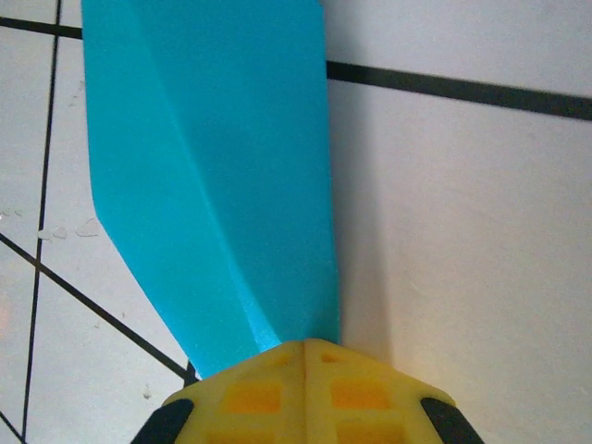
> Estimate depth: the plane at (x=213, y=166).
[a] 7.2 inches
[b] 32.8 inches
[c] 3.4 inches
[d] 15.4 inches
c
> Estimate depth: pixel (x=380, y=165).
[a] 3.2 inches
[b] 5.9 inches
a
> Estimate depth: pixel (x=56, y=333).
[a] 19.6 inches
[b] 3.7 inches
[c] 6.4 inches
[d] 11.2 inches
c
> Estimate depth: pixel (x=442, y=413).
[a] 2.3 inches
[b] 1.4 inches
a
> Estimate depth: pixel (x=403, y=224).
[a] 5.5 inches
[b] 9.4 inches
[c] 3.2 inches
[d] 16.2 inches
c
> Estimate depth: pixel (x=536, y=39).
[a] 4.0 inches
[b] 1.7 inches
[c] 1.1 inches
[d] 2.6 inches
d
